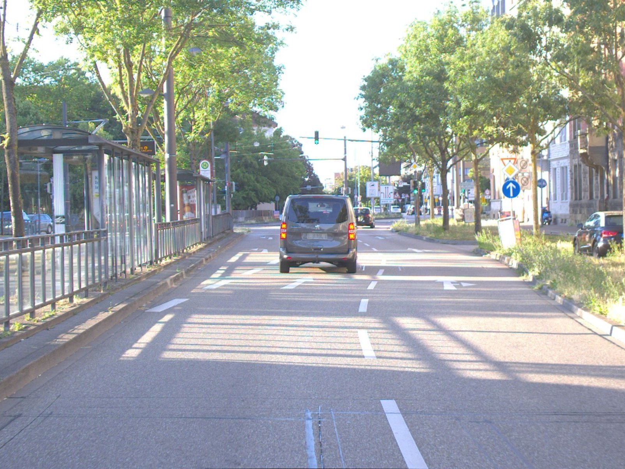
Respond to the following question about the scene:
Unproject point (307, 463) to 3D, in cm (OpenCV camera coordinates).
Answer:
(-3, 137, 805)

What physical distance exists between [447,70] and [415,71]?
40.4ft

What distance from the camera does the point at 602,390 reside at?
1147 cm

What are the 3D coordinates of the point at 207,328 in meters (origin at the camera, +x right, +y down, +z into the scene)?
(-1.31, 1.17, 16.70)

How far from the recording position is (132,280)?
22977mm

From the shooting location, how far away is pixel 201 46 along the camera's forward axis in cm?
3536

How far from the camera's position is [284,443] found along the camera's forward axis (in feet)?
28.5

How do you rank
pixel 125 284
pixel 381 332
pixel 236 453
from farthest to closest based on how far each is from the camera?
pixel 125 284
pixel 381 332
pixel 236 453

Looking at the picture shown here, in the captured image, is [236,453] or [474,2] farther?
[474,2]

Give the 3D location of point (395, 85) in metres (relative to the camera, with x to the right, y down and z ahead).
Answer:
(4.12, -7.33, 66.32)

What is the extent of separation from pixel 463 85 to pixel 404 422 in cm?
3577

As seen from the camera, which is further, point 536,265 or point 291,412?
point 536,265

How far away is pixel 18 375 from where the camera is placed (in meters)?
11.0

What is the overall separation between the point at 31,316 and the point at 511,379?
20.2 feet

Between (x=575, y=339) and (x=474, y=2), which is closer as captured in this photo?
(x=575, y=339)

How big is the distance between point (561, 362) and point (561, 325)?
4.07m

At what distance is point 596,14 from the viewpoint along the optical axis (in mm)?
32864

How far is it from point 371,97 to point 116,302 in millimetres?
49246

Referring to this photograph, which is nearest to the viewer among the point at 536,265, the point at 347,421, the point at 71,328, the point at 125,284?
the point at 347,421

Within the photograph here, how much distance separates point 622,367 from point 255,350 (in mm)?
3785

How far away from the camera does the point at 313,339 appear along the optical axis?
50.8 ft

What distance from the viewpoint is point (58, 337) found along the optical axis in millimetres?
13946

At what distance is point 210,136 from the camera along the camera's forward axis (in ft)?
187
